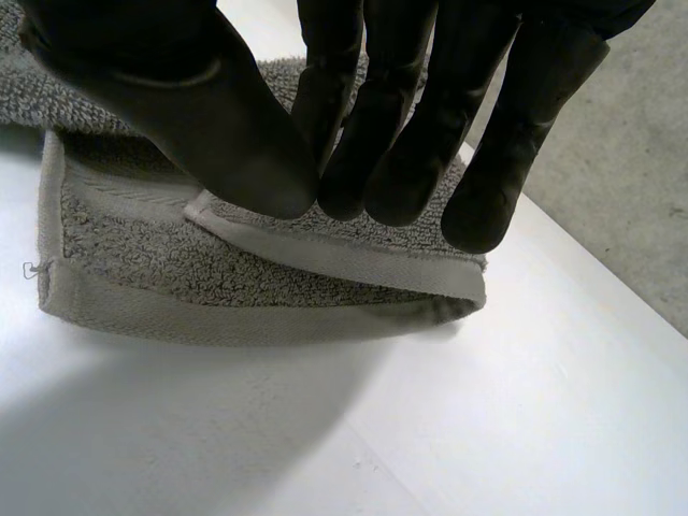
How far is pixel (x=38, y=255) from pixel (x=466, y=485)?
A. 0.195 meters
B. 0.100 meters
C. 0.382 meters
A.

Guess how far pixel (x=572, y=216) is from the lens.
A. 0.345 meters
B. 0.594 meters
B.

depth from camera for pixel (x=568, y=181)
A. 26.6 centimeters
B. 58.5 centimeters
B.

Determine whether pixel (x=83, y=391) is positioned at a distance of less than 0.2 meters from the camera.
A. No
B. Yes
B.

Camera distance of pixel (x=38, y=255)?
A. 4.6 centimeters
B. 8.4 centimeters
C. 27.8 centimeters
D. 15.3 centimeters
D.

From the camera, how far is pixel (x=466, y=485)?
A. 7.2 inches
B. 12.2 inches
A.

